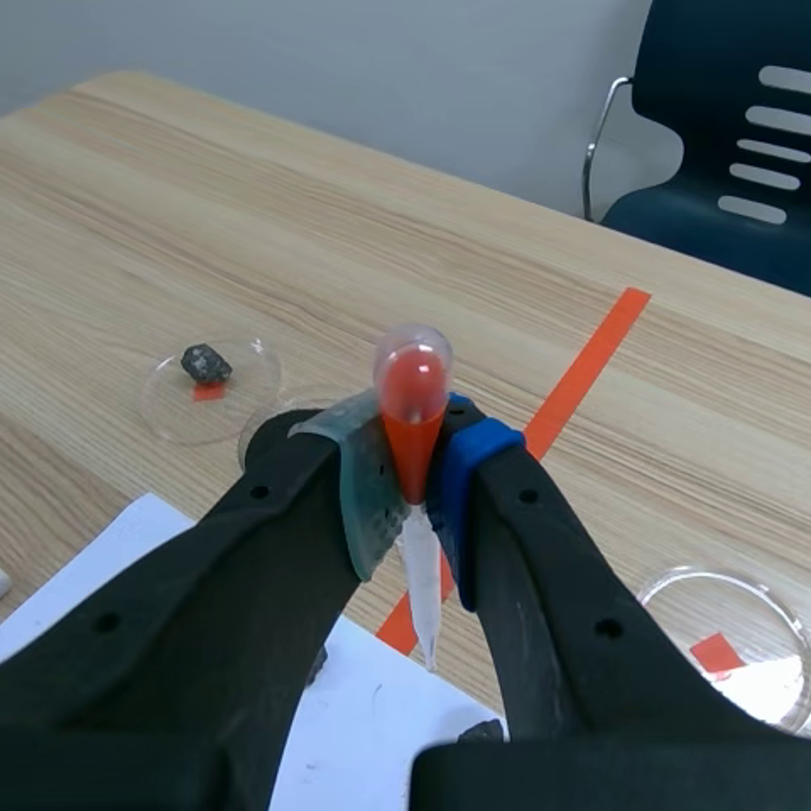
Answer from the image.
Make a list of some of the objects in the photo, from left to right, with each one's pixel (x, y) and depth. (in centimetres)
1. clear petri dish: [179, 409], 42.6 cm
2. dark grey rock: [203, 364], 42.5 cm
3. clear petri dish: [318, 396], 43.5 cm

